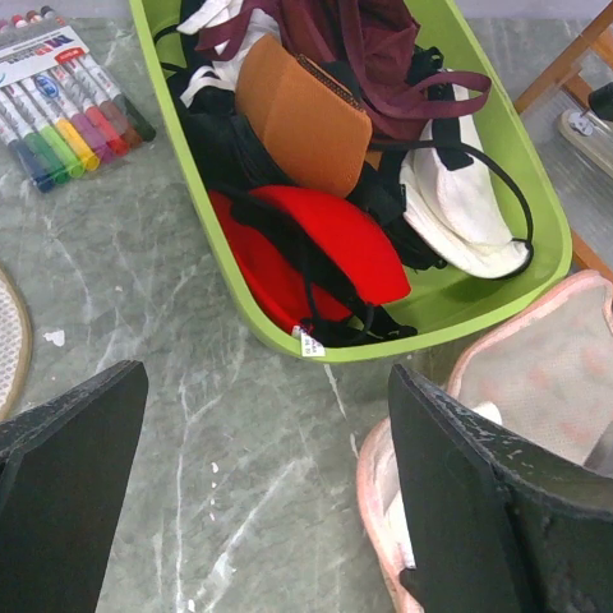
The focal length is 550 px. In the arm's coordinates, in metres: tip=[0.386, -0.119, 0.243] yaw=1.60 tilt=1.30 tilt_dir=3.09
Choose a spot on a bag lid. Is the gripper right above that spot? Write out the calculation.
Bag lid: pixel (579, 370)
Going straight down, the gripper lands at: (181, 472)
Error right in the image ≈ 0.335 m
Error up in the image ≈ 0.097 m
Image right, in the arm's axes = (cos(yaw), sin(yaw)) = (cos(1.60), sin(1.60)) = (-0.029, 1.000)
Image up, in the arm's axes = (-sin(yaw), cos(yaw)) = (-1.000, -0.029)
Move = error right × image right + error up × image up = 0.335 × (-0.029, 1.000) + 0.097 × (-1.000, -0.029) = (-0.107, 0.332) m
Goal = tip + move = (0.386, -0.119) + (-0.107, 0.332) = (0.279, 0.213) m
Distance to move = √((-0.107)² + 0.332²) = 0.349 m
Lined up (within 0.02 m)? 0.349 ≥ 0.02, so no
